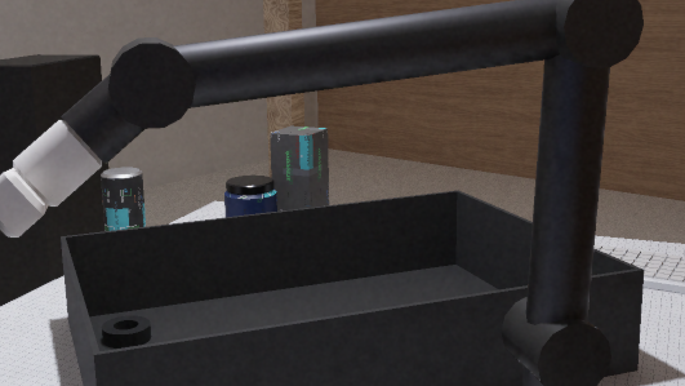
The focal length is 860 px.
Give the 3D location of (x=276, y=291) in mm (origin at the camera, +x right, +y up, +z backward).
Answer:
(-96, -143, -1252)

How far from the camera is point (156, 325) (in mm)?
1126

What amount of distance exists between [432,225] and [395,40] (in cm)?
70.1

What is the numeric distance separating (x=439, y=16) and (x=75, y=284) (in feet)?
1.708

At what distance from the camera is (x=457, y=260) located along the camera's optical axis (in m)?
1.359

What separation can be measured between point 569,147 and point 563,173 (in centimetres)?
2.1

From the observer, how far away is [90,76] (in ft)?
7.399

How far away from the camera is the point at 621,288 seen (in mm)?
977

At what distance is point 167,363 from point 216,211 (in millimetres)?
917

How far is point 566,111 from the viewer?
0.695 metres

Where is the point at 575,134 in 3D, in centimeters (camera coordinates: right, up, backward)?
(18.3, 4.6, -69.7)

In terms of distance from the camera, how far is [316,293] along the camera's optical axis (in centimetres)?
124.2

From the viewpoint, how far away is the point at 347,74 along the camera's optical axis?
0.660 m

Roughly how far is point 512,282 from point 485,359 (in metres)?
0.307

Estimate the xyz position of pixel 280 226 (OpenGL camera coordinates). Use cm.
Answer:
(-8.9, -4.8, -123.6)

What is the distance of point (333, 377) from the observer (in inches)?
34.03

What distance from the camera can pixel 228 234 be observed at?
120.8 centimetres

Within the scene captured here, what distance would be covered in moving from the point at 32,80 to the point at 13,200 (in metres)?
1.574
